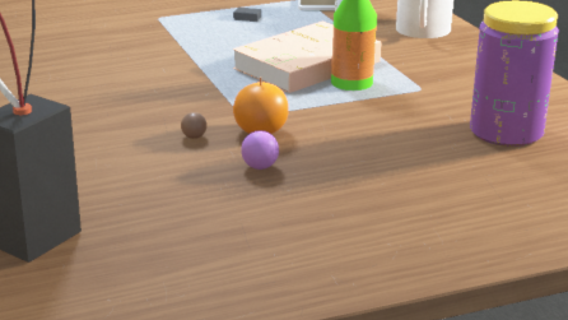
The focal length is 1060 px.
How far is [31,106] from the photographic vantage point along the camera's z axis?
100.9 cm

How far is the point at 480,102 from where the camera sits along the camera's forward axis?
1.263m

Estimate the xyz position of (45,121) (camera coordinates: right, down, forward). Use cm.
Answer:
(-22.6, -3.6, 98.9)

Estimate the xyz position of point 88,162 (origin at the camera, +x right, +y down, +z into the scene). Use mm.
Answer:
(-228, 3, 1221)

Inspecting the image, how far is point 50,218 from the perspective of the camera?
1.030 meters

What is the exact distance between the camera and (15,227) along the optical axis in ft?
3.316

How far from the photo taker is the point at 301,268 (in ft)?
3.361

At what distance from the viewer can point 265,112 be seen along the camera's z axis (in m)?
1.253

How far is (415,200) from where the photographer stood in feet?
3.769

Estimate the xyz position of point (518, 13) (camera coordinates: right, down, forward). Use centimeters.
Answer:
(26.4, -16.5, 122.9)

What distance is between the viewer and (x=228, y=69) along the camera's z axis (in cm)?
148.2

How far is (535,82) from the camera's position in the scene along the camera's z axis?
123.1cm
